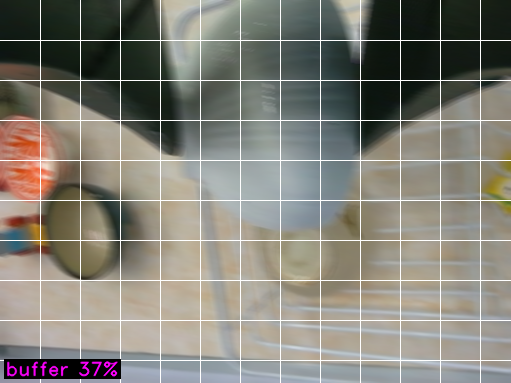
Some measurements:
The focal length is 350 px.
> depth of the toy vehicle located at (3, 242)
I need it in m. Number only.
0.484
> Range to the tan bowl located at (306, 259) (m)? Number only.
0.290
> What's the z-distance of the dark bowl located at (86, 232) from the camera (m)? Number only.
0.477
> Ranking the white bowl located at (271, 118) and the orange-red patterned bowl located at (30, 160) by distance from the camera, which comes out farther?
orange-red patterned bowl
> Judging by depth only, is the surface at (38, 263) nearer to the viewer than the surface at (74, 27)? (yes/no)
no
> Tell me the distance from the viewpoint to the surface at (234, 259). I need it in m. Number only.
0.423
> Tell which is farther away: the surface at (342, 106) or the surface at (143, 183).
surface at (143, 183)
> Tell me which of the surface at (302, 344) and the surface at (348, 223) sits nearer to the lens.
surface at (348, 223)
